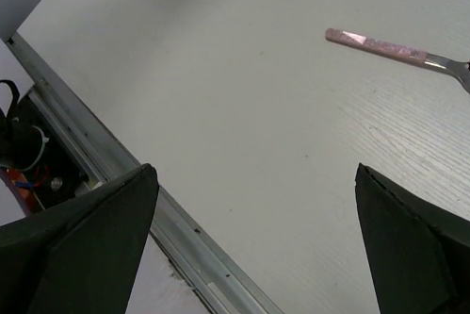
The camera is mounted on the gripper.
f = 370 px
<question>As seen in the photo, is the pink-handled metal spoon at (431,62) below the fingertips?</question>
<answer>no</answer>
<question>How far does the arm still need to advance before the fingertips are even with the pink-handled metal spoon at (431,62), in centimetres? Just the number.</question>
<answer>20.8</answer>
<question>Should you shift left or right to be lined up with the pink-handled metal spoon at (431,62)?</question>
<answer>right</answer>
